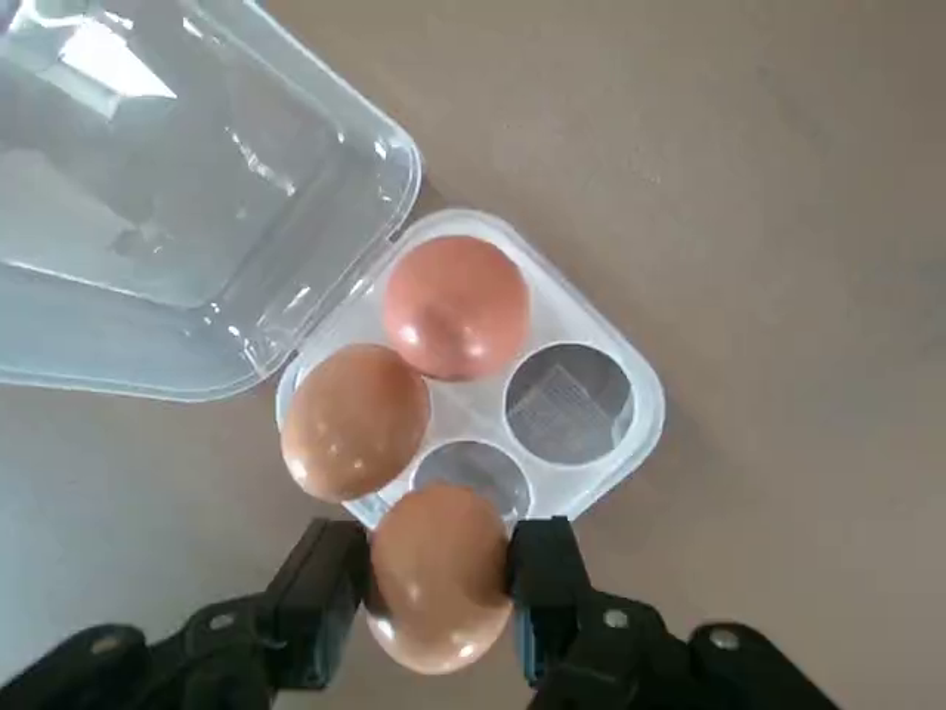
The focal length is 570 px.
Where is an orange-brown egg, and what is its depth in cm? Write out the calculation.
Position in the image: (436, 570)
Opposite edges: (439, 484), (439, 673)
Size in the image = 673 - 484 = 189 px
Physical size ~ 4.2 cm
Distance = focal length * physical size / size in the image = 570 * 4.2 / 189 = 12.7 cm
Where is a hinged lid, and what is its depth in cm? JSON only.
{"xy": [163, 221], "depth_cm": 16.0}
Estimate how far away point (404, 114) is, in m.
0.196
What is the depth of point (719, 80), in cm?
18.4
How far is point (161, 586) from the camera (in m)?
0.251
